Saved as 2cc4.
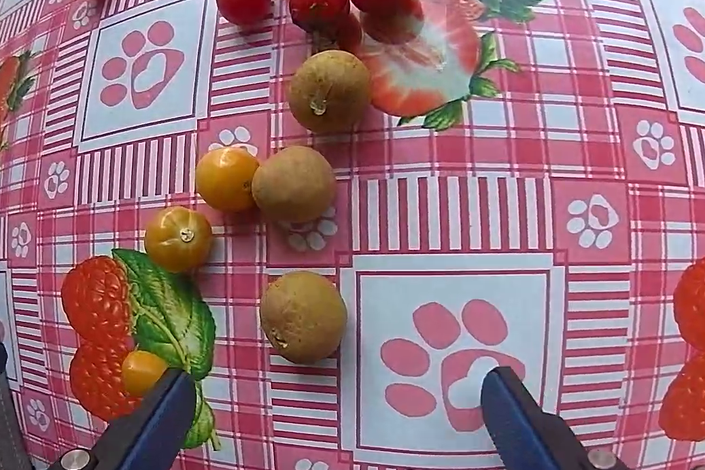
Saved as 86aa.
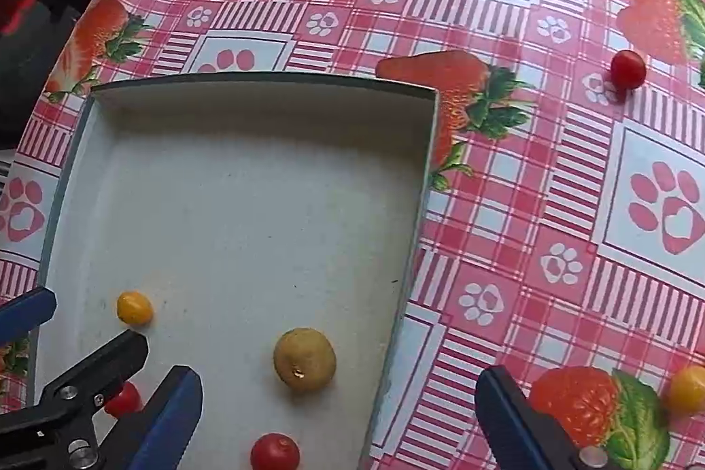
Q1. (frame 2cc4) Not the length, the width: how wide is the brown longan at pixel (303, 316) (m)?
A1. 0.025 m, roughly.

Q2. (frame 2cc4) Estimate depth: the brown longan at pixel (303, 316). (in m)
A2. Close to 0.117 m.

